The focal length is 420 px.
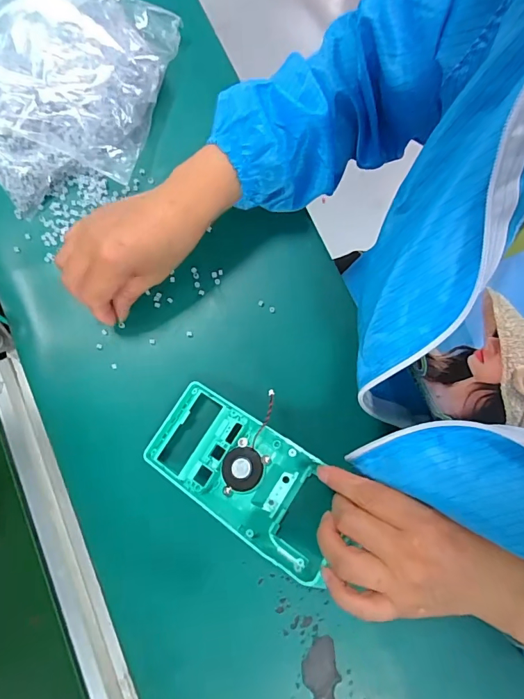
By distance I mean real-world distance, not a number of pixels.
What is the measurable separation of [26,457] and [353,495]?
0.287 m

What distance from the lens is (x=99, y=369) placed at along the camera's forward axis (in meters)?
0.377

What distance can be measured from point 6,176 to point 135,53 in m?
0.170

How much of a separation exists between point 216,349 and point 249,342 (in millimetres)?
30

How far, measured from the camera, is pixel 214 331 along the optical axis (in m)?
0.380

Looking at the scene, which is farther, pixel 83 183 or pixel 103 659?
pixel 83 183

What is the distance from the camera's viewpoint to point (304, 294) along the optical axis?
39.3 centimetres

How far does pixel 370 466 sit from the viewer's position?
292 millimetres

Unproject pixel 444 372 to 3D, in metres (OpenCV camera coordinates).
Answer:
(0.115, 0.015, 0.263)

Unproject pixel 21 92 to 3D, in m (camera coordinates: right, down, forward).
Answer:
(-0.222, -0.237, 0.384)

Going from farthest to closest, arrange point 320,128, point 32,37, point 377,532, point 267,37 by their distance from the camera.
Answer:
point 267,37 → point 32,37 → point 320,128 → point 377,532

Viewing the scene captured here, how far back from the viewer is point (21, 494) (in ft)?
1.199

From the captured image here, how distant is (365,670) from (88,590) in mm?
237

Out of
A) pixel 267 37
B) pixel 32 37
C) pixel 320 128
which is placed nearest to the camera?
pixel 320 128

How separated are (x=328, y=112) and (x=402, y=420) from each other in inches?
9.63

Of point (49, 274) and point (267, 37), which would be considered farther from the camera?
point (267, 37)

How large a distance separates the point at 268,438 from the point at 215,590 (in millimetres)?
136

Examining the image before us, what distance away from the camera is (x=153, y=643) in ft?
1.122

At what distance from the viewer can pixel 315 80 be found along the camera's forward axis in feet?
1.086

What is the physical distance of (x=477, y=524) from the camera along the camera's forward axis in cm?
23.1

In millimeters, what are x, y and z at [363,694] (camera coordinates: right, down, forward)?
(80, 275, 331)

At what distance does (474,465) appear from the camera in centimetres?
24.1

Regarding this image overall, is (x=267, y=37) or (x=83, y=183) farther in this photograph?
(x=267, y=37)
